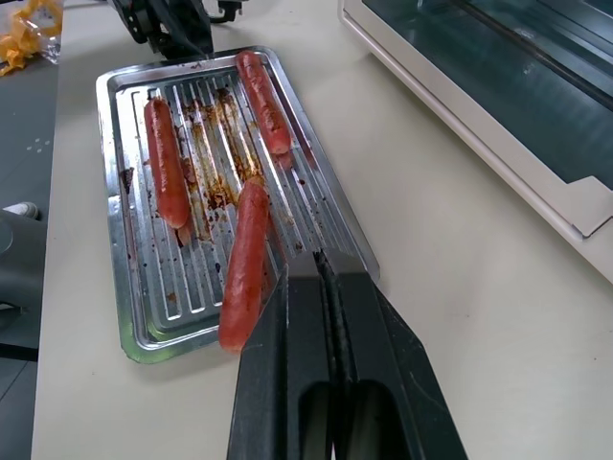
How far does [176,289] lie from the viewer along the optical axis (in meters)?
0.212

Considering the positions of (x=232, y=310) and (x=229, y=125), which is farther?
(x=229, y=125)

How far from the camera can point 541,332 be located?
0.717 ft

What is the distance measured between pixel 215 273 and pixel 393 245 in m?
0.113

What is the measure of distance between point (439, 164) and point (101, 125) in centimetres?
25.1

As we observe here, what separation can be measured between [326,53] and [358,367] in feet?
1.131

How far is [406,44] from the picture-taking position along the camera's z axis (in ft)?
0.879

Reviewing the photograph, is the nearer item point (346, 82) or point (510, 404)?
point (510, 404)

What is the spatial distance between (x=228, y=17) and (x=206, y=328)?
308 millimetres

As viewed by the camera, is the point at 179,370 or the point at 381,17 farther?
the point at 381,17

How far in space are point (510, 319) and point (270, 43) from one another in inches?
12.03

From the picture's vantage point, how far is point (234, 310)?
188mm

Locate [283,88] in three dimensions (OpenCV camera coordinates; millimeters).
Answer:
(-14, -115, 308)

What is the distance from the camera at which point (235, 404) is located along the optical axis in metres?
0.059

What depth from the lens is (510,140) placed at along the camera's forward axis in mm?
224

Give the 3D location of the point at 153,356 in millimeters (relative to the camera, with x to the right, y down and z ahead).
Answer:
(-75, 64, 190)

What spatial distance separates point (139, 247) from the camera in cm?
22.6

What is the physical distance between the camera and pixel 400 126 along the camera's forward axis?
0.301m

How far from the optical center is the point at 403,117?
30.6cm

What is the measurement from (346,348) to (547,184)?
20.5 cm

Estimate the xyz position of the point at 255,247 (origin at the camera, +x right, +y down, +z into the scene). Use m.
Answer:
(-0.026, 0.010, 0.211)
